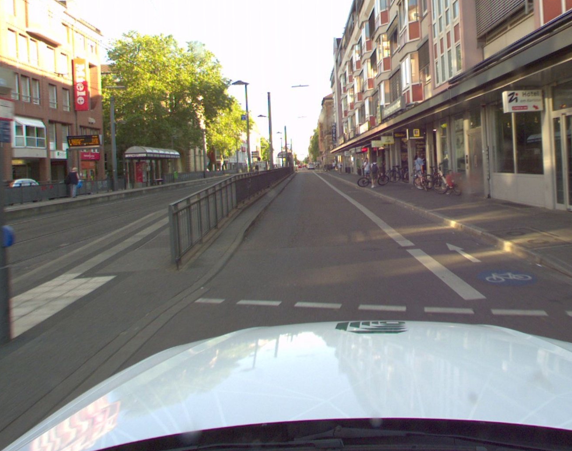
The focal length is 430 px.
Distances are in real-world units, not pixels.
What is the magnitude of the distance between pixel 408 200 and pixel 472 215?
4.81 metres

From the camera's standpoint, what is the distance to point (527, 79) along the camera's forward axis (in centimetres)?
823

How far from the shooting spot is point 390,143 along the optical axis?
25717 mm

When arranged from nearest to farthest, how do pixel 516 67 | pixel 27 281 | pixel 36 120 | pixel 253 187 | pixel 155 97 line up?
pixel 27 281 → pixel 516 67 → pixel 253 187 → pixel 36 120 → pixel 155 97

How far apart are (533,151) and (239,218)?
30.3 ft

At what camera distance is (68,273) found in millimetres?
7310

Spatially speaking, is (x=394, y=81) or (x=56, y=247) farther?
(x=394, y=81)

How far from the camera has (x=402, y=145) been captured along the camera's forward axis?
2715 centimetres

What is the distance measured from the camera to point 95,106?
4908 cm

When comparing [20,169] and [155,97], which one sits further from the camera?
[155,97]

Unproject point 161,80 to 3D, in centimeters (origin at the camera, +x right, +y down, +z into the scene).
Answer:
(-1573, -1878, 5730)

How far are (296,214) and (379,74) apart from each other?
59.9ft

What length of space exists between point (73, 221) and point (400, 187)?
14083 millimetres

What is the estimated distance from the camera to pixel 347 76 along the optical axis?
153 feet

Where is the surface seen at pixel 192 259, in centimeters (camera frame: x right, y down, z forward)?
(-143, 50, 752)

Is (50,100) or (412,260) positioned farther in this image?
(50,100)

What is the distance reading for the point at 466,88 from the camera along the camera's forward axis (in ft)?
35.8

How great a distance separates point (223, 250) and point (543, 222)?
6.24 m

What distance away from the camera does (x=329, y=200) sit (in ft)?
57.3

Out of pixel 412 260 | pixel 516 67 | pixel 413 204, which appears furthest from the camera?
pixel 413 204

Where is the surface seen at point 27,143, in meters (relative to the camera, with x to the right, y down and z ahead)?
(-19.69, -6.59, 37.08)

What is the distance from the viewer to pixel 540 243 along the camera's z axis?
640cm

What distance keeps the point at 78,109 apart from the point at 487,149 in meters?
41.9
